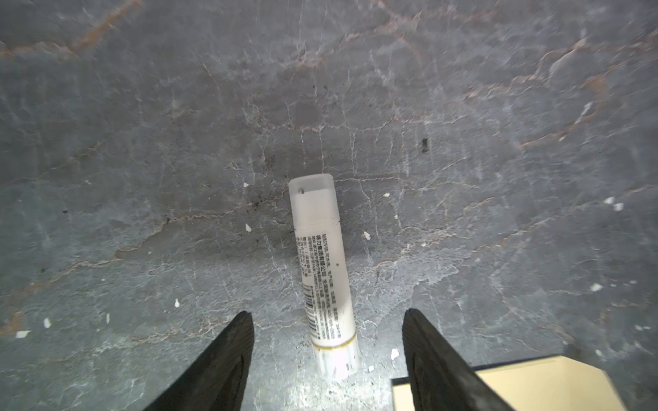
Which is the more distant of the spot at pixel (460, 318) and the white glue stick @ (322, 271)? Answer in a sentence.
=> The spot at pixel (460, 318) is further away.
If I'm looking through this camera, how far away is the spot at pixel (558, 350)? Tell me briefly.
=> Estimated at 14.5 cm.
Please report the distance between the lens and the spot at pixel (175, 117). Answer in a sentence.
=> It's about 14.0 cm away.
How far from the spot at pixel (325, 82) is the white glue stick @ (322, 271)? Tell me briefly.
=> Looks like 10.6 cm.
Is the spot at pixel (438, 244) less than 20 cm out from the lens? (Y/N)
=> Y
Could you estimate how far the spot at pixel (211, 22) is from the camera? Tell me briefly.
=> About 14.3 cm.
